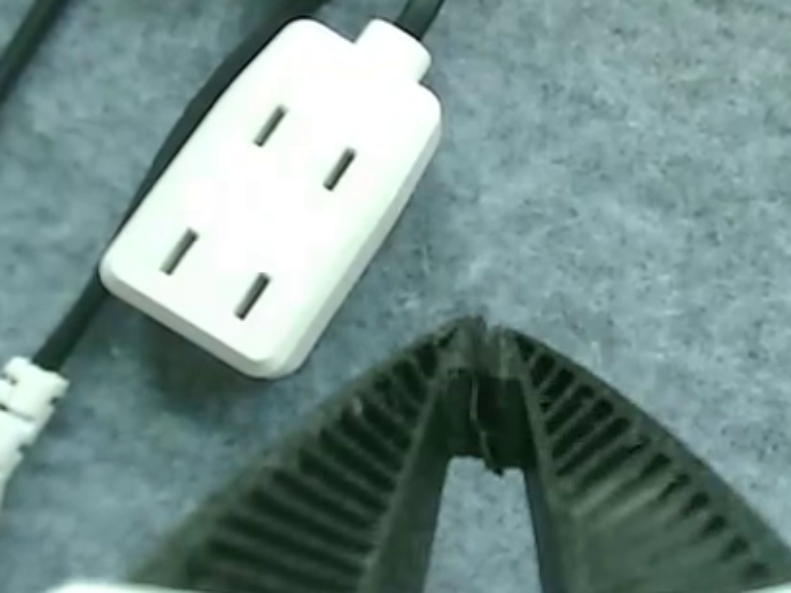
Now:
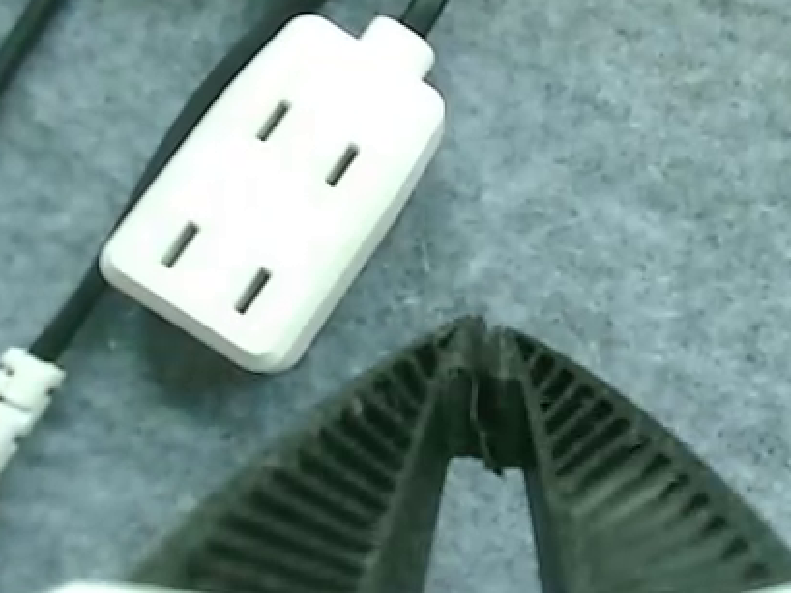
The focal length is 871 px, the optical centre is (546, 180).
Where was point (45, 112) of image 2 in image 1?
[44, 123]
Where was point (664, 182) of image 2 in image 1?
[663, 180]
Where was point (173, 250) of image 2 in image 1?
[172, 257]
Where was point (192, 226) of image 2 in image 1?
[191, 233]
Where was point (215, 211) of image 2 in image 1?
[214, 217]
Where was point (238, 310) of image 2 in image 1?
[238, 315]
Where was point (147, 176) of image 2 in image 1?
[146, 184]
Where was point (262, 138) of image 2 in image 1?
[259, 143]
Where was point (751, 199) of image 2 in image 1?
[750, 196]
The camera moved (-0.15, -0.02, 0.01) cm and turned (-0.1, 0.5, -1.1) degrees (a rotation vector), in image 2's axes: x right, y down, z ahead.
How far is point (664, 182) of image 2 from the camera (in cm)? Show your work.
Match in image 1: (663, 180)
Lens distortion: small
Without the rotation = (663, 180) rotated by (0.1, -0.5, 1.1) degrees = (655, 181)
Parallax in x = 655 - 664 = -9 px, too small to triangulate
Estimated depth ≈ 15.6 cm
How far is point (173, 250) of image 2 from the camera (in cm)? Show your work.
Match in image 1: (172, 257)
Lens distortion: small
Without the rotation = (172, 257) rotated by (0.1, -0.5, 1.1) degrees = (162, 248)
Parallax in x = 162 - 173 = -11 px
Pixels from centre = 162 - 546 = -384 px
Depth = (focal length · move right - pixels from centre · move ahead) / parallax = (871 · (-0.15) - (-384) · 0.01) / (-11) = (-130.65 - (-3.84)) / (-11) = -126.81 / (-11) = 11.5 cm
